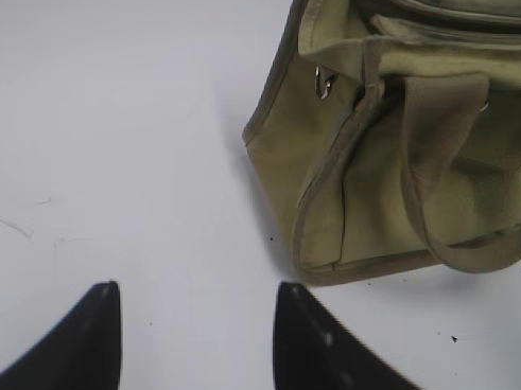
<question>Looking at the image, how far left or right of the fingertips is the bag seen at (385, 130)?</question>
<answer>Close to 11.5 centimeters to the right.</answer>
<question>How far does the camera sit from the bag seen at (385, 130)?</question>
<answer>That's 31.5 centimeters.</answer>
